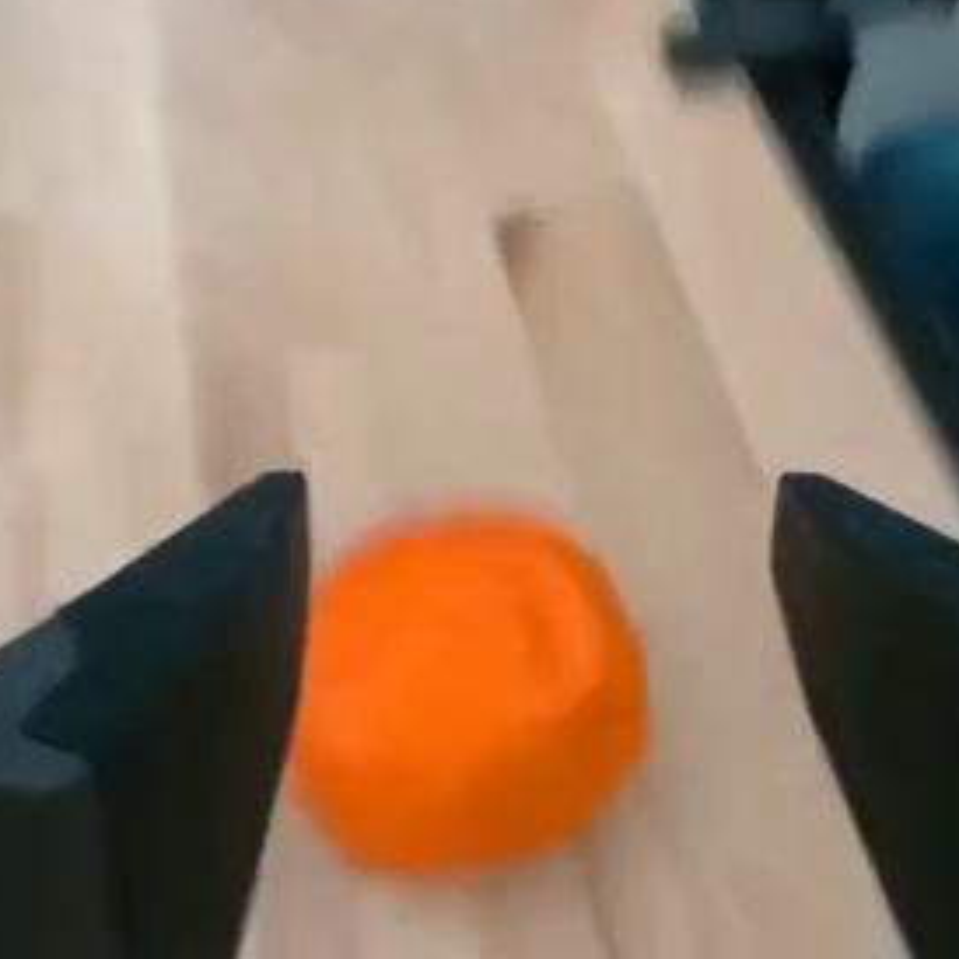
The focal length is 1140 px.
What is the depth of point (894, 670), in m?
0.083
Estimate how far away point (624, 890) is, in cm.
23.3
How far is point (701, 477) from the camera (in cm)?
28.6
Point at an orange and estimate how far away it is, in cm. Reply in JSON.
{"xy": [470, 687], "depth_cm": 19.7}
